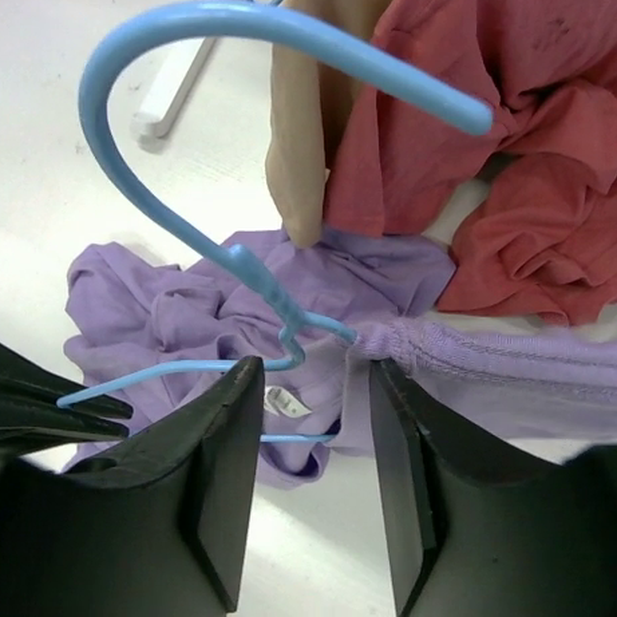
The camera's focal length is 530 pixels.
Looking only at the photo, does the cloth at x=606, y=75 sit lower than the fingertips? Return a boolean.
False
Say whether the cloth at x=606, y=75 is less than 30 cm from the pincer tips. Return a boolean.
False
